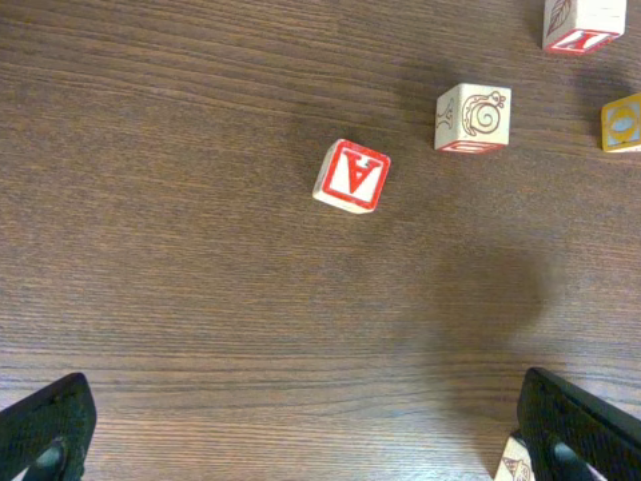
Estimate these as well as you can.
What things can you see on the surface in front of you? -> Several toy blocks
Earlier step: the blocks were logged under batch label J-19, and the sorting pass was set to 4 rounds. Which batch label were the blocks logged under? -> The blocks were logged under batch label J-19.
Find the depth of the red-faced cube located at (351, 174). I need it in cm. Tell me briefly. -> I'd say 22.4 cm.
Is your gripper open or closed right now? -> My gripper is open, with its two fingers far apart.
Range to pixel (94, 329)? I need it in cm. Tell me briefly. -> Roughly 23.3 cm.
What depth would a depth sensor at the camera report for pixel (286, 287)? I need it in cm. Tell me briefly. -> Looks like 25.0 cm.
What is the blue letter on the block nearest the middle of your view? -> The letter on that block is a red A, not a blue one.
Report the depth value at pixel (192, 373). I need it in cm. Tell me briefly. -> About 24.2 cm.
